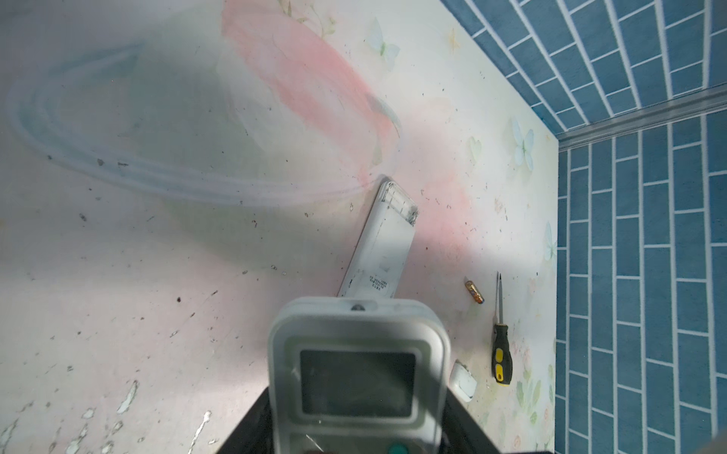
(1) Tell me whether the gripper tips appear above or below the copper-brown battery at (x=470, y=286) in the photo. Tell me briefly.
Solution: In the photo, the gripper tips are below the copper-brown battery at (x=470, y=286).
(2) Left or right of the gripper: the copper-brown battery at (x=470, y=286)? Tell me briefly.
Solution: For the copper-brown battery at (x=470, y=286), it's right.
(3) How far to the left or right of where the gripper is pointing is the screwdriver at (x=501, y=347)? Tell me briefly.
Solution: Approximately 9.1 inches to the right.
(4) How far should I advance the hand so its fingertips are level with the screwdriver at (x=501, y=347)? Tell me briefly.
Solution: 8.8 inches forward.
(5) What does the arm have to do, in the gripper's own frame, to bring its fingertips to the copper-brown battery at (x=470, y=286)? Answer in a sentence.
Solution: You'd move 6.6 inches to the right, 4.6 inches down and 9.2 inches forward.
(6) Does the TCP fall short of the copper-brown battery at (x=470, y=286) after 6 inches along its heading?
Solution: yes
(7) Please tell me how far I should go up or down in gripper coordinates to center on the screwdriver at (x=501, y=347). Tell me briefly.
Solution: It's 8.5 inches down in the gripper's frame.
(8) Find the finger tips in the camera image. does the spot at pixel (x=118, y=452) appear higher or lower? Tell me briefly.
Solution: The spot at pixel (x=118, y=452) is lower in the camera image.
